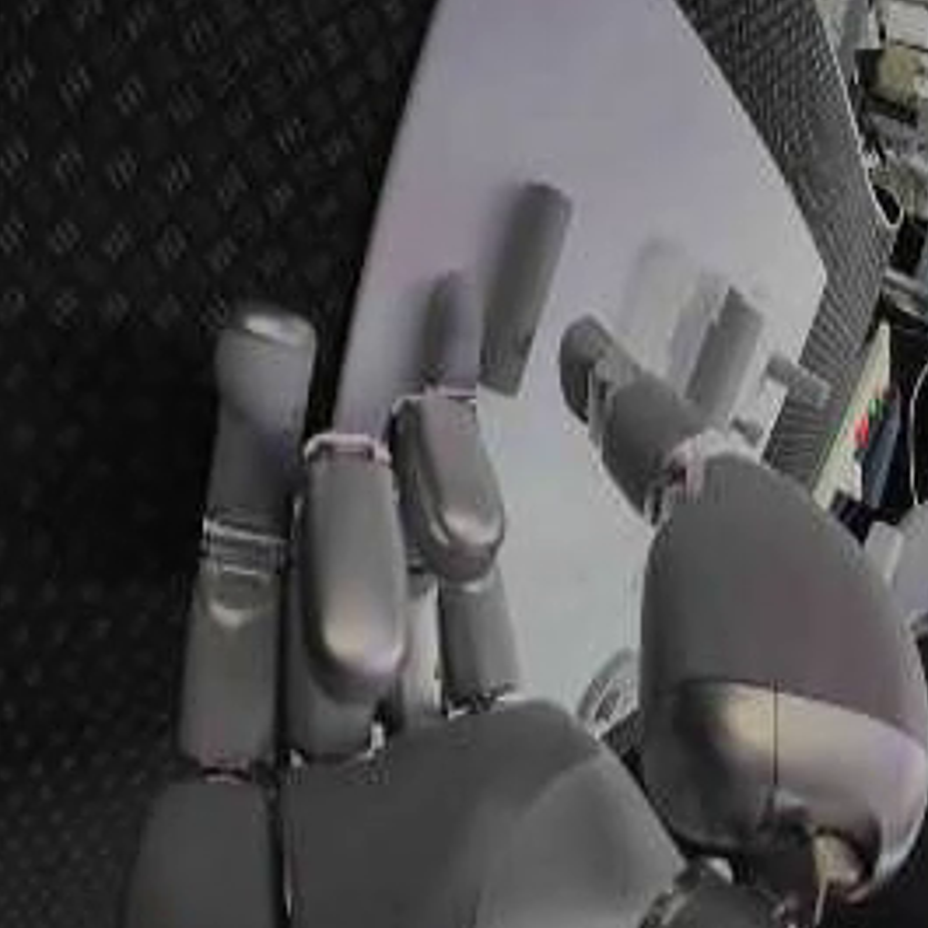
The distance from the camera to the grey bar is 0.13 m.
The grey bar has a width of 0.02 m.
